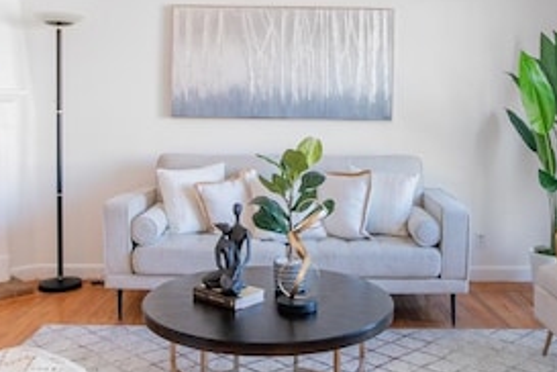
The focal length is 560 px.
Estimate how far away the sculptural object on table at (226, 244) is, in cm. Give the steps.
Opposite edges: (241, 204), (221, 293)
True size ~ 37.4 cm
Size in pixels = sqrt((241 - 221)**2 + (293 - 204)**2) = 91 px
Depth = focal length * true size / size in pixels = 560 * 37.4 / 91 = 230.2 cm
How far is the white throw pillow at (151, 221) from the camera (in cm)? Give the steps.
Opposite edges: (150, 206), (150, 245)
True size ~ 23.2 cm
Size in pixels = 245 - 206 = 39 px
Depth = focal length * true size / size in pixels = 560 * 23.2 / 39 = 333.1 cm
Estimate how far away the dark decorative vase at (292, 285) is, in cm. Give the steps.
Opposite edges: (295, 258), (295, 318)
True size ~ 24.4 cm
Size in pixels = 318 - 258 = 60 px
Depth = focal length * true size / size in pixels = 560 * 24.4 / 60 = 227.7 cm
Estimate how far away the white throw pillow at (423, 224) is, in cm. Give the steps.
Opposite edges: (421, 206), (421, 246)
True size ~ 24.1 cm
Size in pixels = 246 - 206 = 40 px
Depth = focal length * true size / size in pixels = 560 * 24.1 / 40 = 337.4 cm
